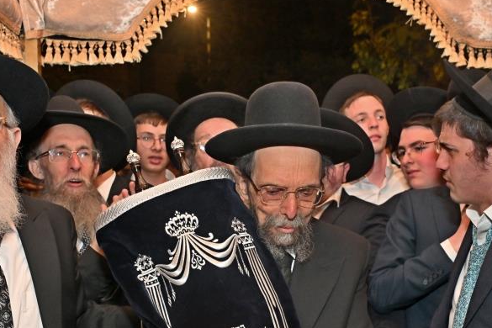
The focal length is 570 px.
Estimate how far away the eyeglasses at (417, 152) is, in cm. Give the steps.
Edge pixels: (396, 156), (435, 148)
Physical size ≈ 11.9 cm
Size in the image = √((435 - 396)² + (156 - 148)²) = 40 px
Distance = focal length · physical size / size in the image = 570 · 11.9 / 40 = 169.6 cm
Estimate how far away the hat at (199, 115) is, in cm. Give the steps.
Edge pixels: (172, 166), (244, 97)
Physical size ≈ 31.9 cm
Size in the image = √((244 - 172)² + (166 - 97)²) = 100 px
Distance = focal length · physical size / size in the image = 570 · 31.9 / 100 = 181.8 cm
